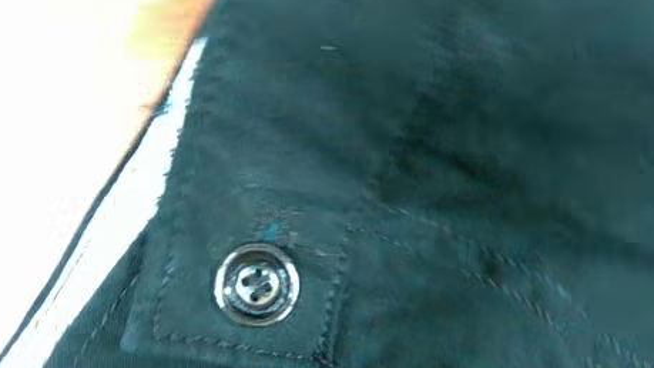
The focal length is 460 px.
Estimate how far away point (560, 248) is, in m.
0.12
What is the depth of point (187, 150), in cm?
9.4
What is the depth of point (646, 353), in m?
0.12
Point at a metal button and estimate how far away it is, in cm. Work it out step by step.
Position in the image: (257, 281)
Endpoints: (215, 284), (298, 284)
Span in pixels = 298 - 215 = 83 px
Physical span: about 1.7 cm
Distance from the camera = focal length * physical span / span in pixels = 460 * 1.7 / 83 = 9.4 cm
